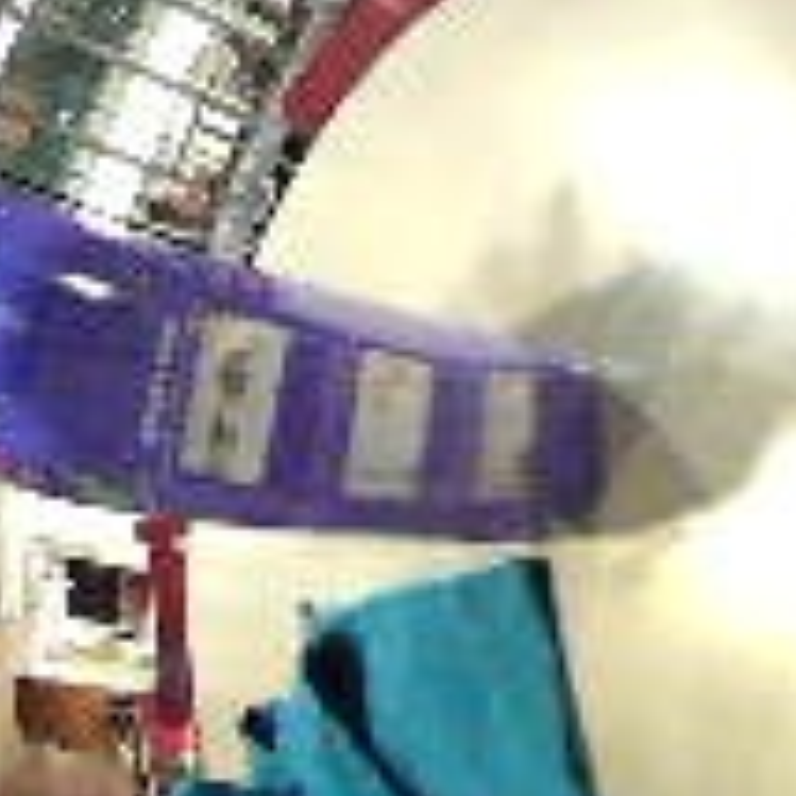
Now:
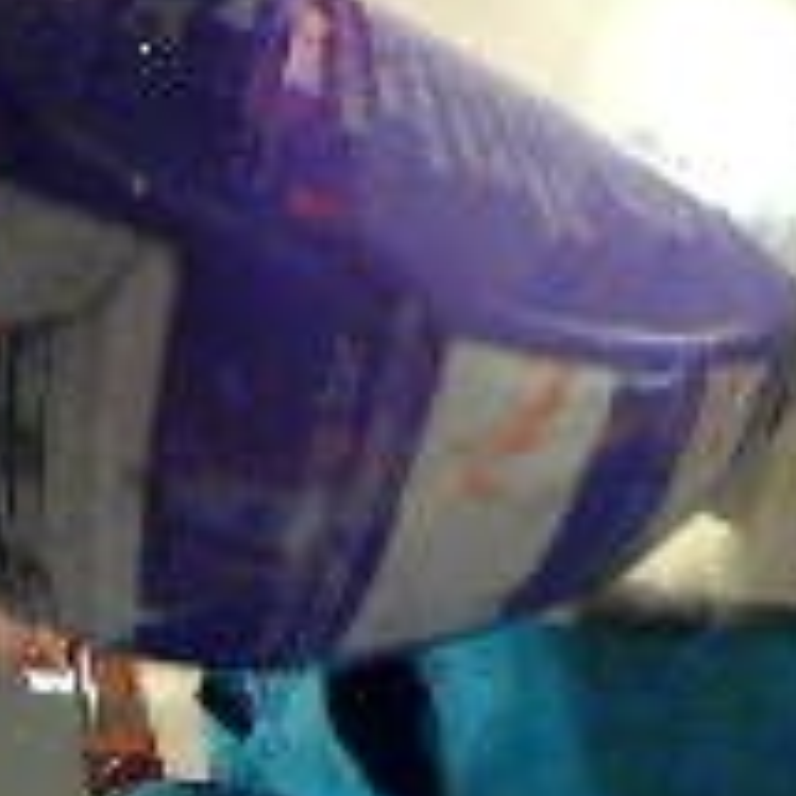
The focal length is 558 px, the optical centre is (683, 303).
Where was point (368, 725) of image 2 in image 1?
[327, 682]
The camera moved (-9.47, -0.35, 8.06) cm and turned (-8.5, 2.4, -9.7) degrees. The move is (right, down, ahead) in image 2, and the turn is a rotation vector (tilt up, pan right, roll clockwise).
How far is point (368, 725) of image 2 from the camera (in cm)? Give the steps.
In image 1: (327, 682)
Lens distortion: too large to triangulate
Estimated depth ≈ 10.2 cm
